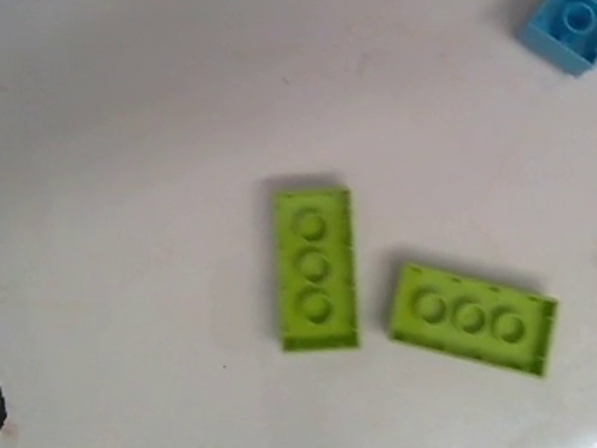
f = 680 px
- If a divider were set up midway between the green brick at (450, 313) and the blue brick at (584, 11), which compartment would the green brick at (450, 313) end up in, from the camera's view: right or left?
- left
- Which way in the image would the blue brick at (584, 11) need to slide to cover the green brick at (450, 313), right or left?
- left
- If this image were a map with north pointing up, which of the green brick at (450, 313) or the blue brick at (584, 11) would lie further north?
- the blue brick
